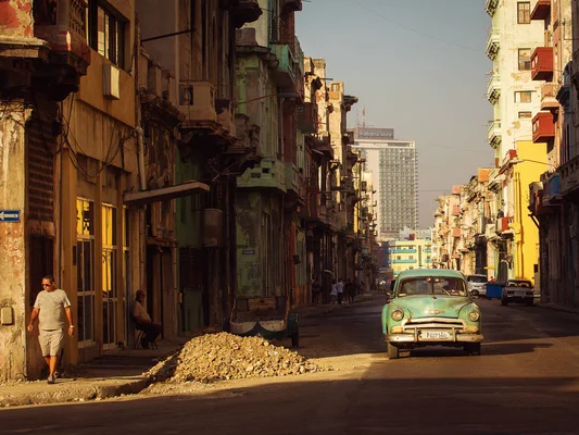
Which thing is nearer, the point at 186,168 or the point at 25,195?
the point at 25,195

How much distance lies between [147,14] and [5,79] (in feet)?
46.1

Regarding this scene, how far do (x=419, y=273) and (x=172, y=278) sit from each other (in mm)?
9680

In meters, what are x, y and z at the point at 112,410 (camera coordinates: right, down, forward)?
(-2.21, 2.41, 15.72)

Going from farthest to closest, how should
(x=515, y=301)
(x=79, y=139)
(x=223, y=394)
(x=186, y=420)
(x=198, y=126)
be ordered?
(x=515, y=301), (x=198, y=126), (x=79, y=139), (x=223, y=394), (x=186, y=420)

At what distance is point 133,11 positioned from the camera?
1140 inches

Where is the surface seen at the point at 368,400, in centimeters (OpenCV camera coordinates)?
(97, 224, 1535)

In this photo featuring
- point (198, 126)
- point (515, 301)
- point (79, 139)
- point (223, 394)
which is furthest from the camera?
point (515, 301)

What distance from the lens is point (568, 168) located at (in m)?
58.9

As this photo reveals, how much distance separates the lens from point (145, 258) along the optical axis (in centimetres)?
3016

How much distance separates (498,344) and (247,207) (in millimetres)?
24406

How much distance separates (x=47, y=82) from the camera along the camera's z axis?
67.1 feet

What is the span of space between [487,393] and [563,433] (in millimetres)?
4429

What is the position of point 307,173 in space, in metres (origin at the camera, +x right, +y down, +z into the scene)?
(1.16, -2.76, 78.80)

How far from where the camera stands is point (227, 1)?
41681 mm

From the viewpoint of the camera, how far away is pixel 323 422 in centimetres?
1304

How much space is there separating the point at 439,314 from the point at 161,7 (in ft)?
44.6

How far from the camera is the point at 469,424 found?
12.5 m

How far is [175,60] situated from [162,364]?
45.5 ft

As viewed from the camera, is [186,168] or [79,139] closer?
[79,139]

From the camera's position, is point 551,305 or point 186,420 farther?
point 551,305

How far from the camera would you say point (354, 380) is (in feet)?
62.6

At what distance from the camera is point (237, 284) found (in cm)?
5031
